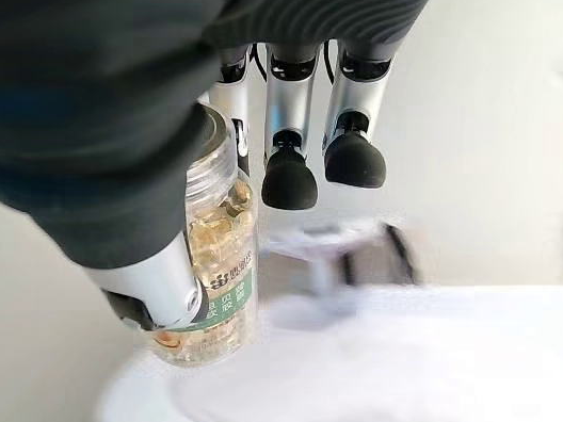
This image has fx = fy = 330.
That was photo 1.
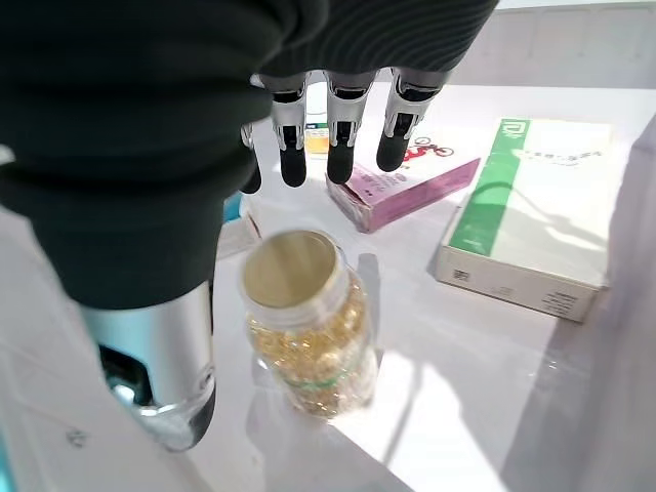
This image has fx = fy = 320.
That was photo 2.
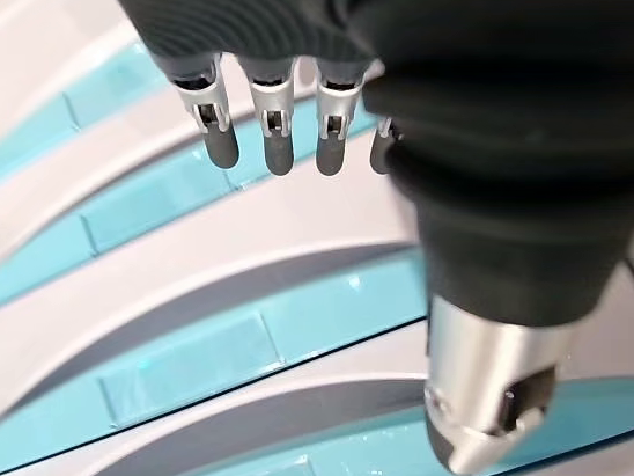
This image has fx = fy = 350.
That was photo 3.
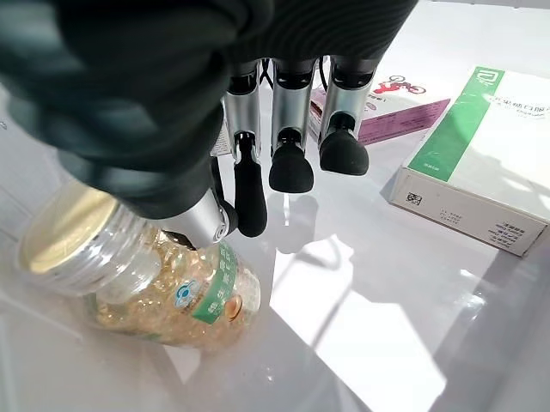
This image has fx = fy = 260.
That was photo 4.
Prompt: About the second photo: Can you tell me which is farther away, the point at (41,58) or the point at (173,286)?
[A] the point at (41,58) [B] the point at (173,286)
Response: B

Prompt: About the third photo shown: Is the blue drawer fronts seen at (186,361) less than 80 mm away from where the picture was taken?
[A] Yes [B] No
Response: B

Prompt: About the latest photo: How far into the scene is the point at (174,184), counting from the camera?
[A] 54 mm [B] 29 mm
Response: A

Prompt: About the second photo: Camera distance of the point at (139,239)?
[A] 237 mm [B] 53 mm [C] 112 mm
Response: B

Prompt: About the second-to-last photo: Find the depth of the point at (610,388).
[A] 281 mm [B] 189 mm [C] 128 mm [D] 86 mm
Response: C

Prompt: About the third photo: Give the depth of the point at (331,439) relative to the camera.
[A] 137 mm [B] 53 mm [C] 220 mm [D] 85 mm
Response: A

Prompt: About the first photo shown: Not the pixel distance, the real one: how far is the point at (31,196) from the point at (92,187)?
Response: 8 mm

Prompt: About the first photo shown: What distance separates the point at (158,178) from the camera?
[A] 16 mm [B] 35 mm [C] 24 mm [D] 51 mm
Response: D

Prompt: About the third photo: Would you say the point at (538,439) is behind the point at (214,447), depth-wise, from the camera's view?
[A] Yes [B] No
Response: B

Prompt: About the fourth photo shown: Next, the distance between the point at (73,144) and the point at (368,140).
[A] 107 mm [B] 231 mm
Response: B

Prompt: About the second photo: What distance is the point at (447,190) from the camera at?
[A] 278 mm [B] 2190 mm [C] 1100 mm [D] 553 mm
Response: A

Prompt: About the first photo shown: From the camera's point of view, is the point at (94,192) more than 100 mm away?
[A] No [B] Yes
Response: A

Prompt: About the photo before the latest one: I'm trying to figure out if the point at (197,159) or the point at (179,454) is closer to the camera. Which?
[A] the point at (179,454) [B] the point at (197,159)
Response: A

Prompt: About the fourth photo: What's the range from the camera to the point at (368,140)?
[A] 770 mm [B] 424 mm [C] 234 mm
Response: C

